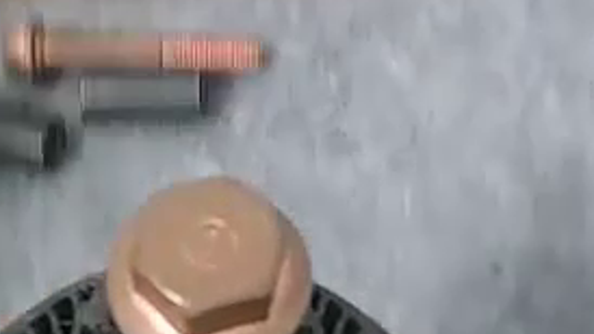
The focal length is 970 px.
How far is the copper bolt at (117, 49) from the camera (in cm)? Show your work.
True size ≈ 7.5 cm
Edges: (5, 49), (263, 49)
Size in pixels = 263 - 5 = 258 px
Distance from the camera = focal length × true size / size in pixels = 970 × 7.5 / 258 = 28.2 cm
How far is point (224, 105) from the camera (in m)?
0.29
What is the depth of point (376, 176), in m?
0.28
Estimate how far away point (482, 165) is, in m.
0.28
